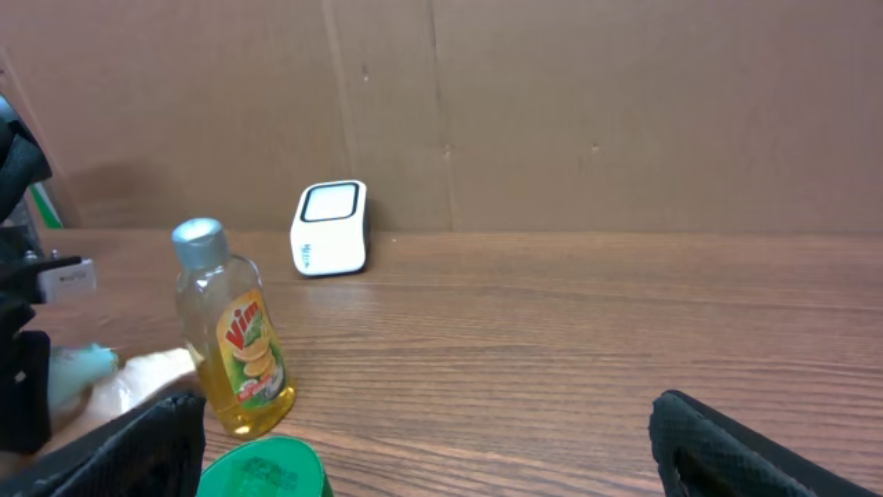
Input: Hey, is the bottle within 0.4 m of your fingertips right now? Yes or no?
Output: Yes
